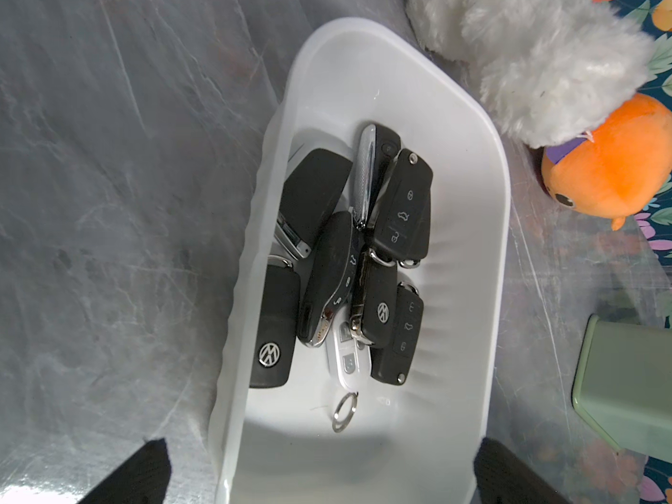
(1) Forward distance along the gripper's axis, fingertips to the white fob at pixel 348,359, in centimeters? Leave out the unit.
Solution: 9.9
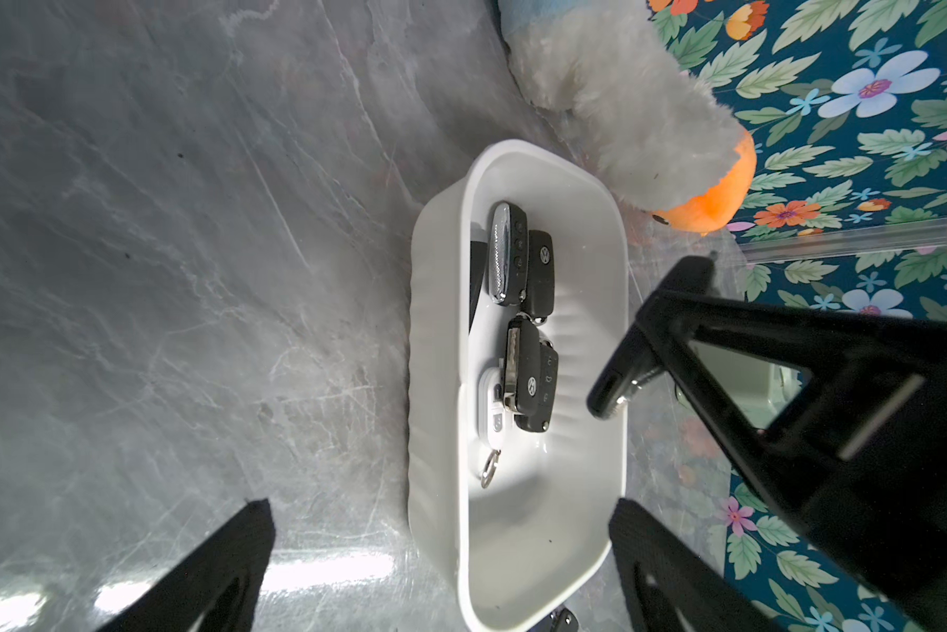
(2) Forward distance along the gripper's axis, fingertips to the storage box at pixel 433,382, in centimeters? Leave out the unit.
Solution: 8.7
